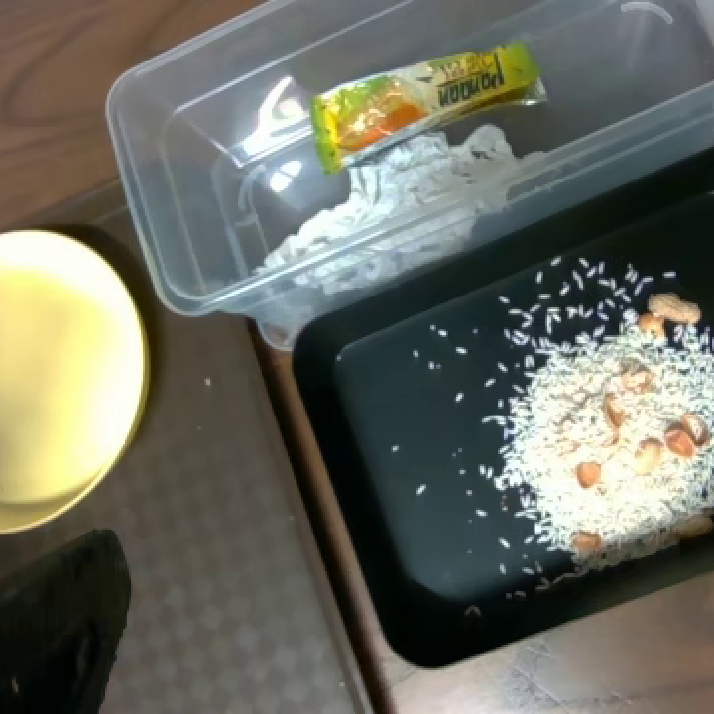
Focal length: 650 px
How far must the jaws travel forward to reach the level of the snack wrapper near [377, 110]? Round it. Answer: ~32cm
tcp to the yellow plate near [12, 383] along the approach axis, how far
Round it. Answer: ~29cm
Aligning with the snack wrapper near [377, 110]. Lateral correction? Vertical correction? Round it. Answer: Left: 4cm, up: 5cm
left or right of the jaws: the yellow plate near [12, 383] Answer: Left
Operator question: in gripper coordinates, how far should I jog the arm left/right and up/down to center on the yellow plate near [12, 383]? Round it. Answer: Left: 28cm, down: 12cm
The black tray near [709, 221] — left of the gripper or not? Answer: No
